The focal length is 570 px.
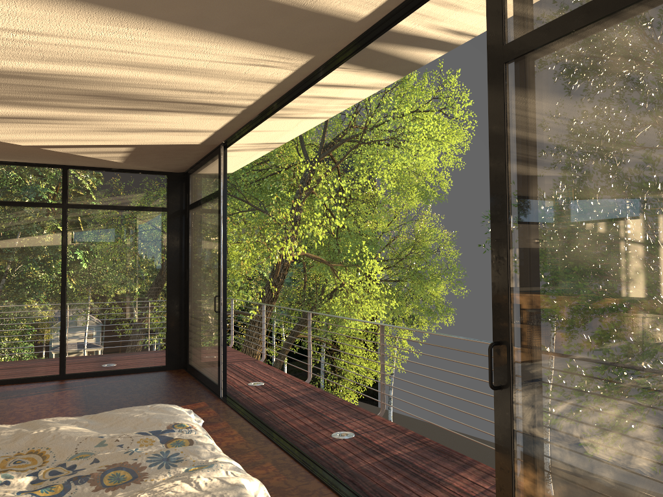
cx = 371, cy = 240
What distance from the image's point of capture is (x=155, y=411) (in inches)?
106

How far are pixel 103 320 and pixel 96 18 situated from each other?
5275mm

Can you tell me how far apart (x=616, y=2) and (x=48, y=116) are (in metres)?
3.48

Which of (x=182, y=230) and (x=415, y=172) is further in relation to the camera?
(x=415, y=172)

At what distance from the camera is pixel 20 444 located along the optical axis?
2.20m

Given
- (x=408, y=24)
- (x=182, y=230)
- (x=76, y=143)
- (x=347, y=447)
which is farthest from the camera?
(x=182, y=230)

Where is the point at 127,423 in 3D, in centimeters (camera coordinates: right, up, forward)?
(-108, -81, 253)

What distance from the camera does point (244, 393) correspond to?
5721mm

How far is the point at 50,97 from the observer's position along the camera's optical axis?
3305 millimetres

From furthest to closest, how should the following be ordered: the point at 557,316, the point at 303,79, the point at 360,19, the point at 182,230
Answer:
1. the point at 182,230
2. the point at 303,79
3. the point at 360,19
4. the point at 557,316

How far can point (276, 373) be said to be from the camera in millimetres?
6827

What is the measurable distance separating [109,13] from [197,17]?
346 millimetres

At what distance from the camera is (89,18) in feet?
7.59

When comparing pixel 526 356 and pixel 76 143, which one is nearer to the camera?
pixel 526 356

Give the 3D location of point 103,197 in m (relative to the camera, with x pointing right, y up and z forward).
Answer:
(-3.21, 0.51, 6.87)

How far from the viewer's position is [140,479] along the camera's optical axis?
1.87 meters

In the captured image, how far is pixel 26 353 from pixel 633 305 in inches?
267

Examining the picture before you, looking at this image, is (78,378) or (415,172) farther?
(415,172)

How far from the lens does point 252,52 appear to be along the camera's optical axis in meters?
3.02

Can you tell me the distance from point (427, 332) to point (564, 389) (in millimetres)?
2542

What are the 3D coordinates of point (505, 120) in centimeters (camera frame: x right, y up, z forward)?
(47, 42, 202)

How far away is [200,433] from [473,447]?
3614 centimetres

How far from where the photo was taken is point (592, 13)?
5.54ft
